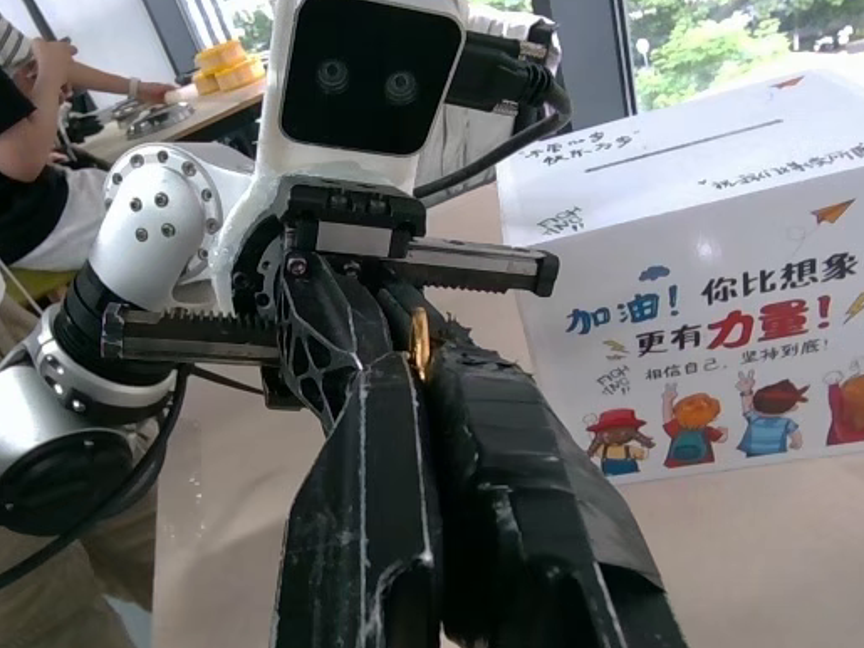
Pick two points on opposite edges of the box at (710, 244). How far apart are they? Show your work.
Real span ≈ 18.1 cm
Opposite edges: (692, 103), (739, 468)
Span in the image = √((739 − 692)² + (468 − 103)²) = 368 px
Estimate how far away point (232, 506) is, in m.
0.42
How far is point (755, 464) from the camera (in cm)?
31.3
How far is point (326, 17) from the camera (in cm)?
14.5
